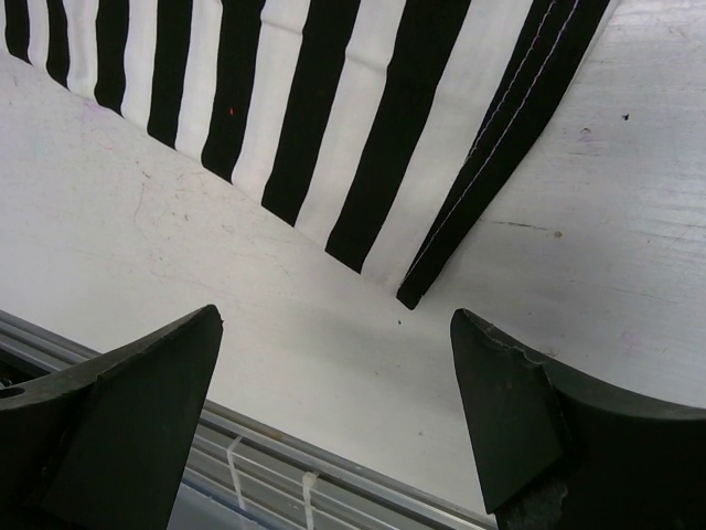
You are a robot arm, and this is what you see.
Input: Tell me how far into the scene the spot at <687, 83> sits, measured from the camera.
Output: Somewhere near 118 millimeters.
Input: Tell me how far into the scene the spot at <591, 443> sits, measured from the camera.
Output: Somewhere near 64 millimeters.
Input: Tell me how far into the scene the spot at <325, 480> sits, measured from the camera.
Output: Somewhere near 281 millimeters.
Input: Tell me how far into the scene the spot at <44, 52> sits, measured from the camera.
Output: Somewhere near 237 millimeters.
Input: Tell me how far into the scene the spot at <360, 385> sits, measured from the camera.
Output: Somewhere near 224 millimeters.
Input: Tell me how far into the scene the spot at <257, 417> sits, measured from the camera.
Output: Somewhere near 282 millimeters.
